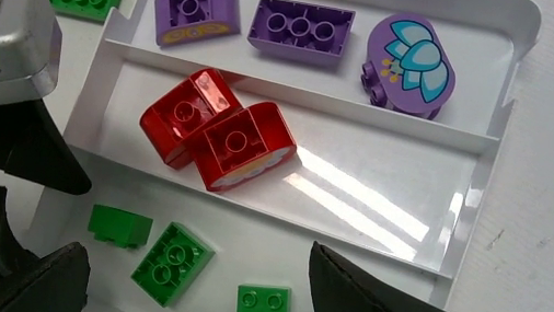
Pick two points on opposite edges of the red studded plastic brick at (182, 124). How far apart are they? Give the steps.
True size ~ 6.0 cm
Opposite edges: (154, 146), (229, 88)
Size in pixels = sqrt((229 - 154)**2 + (146 - 88)**2) = 95 px
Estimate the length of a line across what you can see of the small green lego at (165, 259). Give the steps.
True size ~ 3.5 cm
Opposite edges: (151, 248), (192, 282)
Size in pixels = sqrt((192 - 151)**2 + (282 - 248)**2) = 53 px
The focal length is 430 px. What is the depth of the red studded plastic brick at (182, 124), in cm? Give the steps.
Distance from the camera = focal length * true size / size in pixels = 430 * 6.0 / 95 = 27.2 cm
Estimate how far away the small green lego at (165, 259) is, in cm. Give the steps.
Distance from the camera = focal length * true size / size in pixels = 430 * 3.5 / 53 = 28.4 cm
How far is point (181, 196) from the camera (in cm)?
30.9
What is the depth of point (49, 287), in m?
0.116
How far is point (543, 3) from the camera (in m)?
0.263
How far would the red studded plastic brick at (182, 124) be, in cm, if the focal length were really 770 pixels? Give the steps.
Distance from the camera = focal length * true size / size in pixels = 770 * 6.0 / 95 = 48.6 cm
